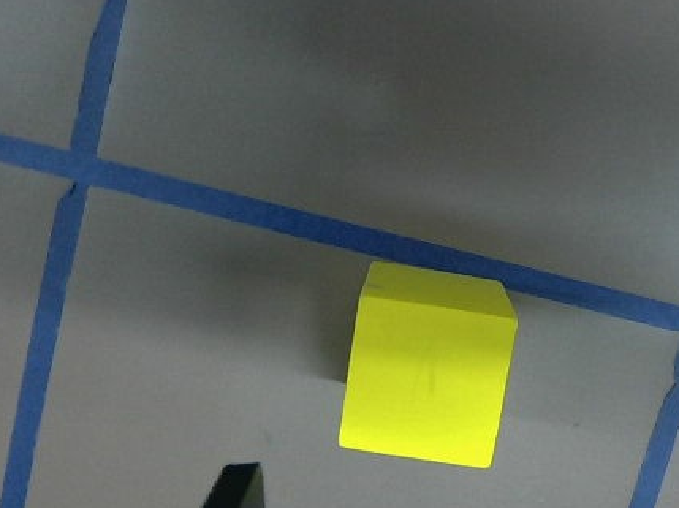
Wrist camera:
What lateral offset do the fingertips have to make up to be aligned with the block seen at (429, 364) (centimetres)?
Left by 1.1 centimetres
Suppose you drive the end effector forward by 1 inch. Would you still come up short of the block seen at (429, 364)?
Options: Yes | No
Yes
